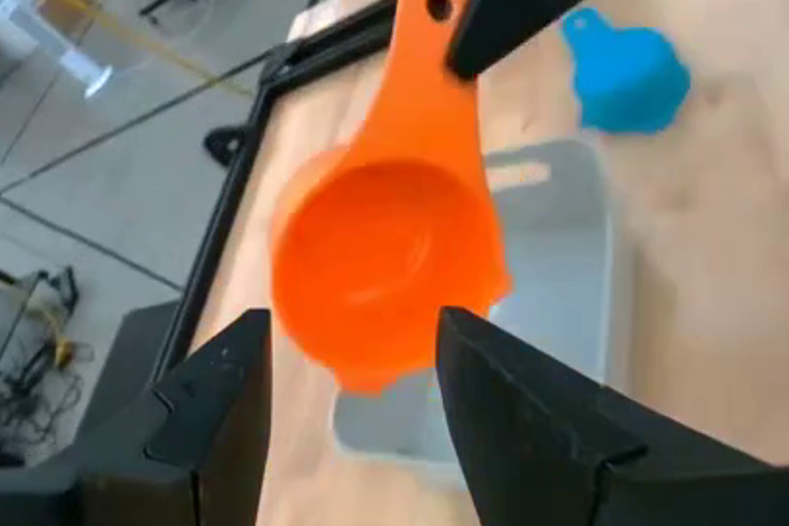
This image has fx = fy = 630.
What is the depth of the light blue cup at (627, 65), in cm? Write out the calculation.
Actual size ≈ 7.7 cm
Edge pixels: (620, 28), (642, 134)
Size in pixels = √((642 − 620)² + (134 − 28)²) = 108 px
Depth = focal length × actual size ÷ size in pixels = 630 × 7.7 ÷ 108 = 44.9 cm
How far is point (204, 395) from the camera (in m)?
0.071
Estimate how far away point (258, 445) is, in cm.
8.5
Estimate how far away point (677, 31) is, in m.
0.453
